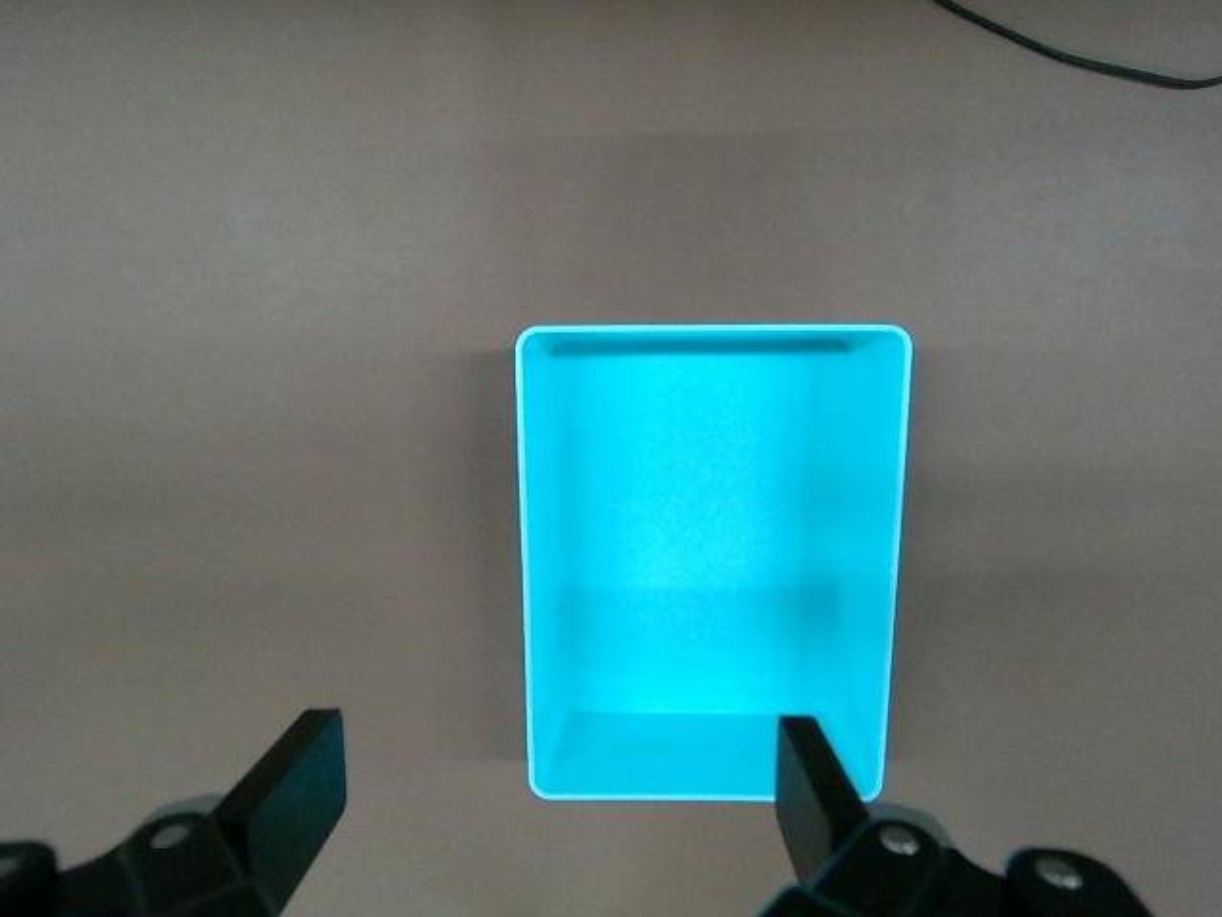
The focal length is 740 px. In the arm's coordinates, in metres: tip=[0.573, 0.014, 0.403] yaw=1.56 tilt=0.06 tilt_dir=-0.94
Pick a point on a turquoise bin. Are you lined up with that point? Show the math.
Turquoise bin: at (711, 469)
Spot straight below the gripper: (619, 461)
Error right in the picture: about 0.069 m
Error up in the picture: about -0.007 m
Picture right, in the arm's axes = (cos(yaw), sin(yaw)) = (cos(1.56), sin(1.56)) = (0.011, 1.000)
Picture up, in the arm's axes = (-sin(yaw), cos(yaw)) = (-1.000, 0.011)
Move = error right * picture right + error up * picture up = 0.069 * (0.011, 1.000) + (-0.007) * (-1.000, 0.011) = (0.008, 0.069) m
Target = tip + move = (0.573, 0.014) + (0.008, 0.069) = (0.581, 0.083) m
Length of the move = sqrt(0.008^2 + 0.069^2) = 0.069 m
Lined up (within 0.02 m)? 0.069 >= 0.02, so no
